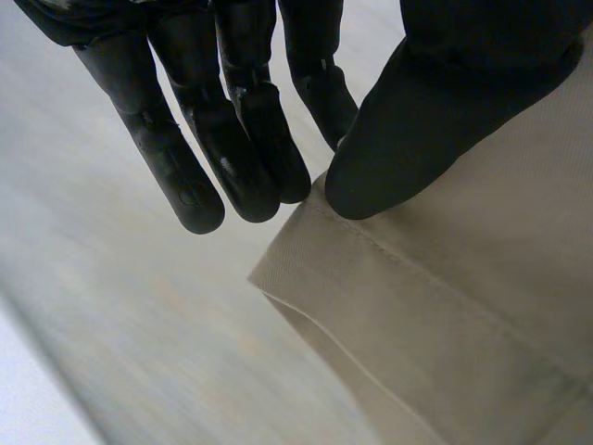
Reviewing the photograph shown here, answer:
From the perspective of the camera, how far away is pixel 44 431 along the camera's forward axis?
0.533m

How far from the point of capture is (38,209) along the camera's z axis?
2.140 ft

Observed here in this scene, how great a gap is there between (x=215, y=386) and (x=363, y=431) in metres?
0.233

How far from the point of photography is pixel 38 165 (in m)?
0.669

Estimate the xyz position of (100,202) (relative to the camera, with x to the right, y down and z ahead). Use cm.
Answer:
(-35.4, -4.1, 65.0)

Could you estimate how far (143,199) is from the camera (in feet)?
2.133

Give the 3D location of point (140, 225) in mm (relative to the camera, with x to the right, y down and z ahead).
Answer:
(-276, 0, 638)

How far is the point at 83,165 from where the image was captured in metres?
0.666

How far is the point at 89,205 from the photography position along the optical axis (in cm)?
65.0

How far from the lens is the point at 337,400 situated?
0.539 m

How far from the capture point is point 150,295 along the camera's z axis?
0.611 meters

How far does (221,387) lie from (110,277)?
10.46 inches

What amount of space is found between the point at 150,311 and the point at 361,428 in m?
0.379

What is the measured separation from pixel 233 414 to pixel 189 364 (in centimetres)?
10.3
